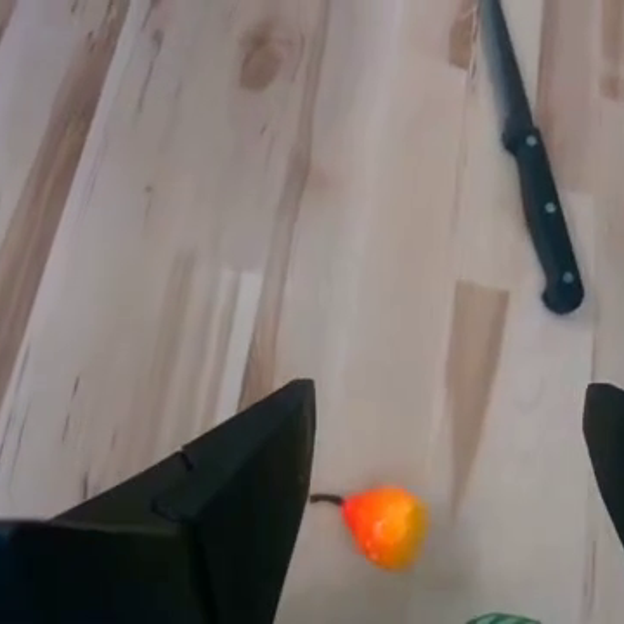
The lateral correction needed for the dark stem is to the left.
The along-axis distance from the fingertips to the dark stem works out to 10.8 centimeters.
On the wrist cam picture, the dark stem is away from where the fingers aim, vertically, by 10.4 centimeters down.
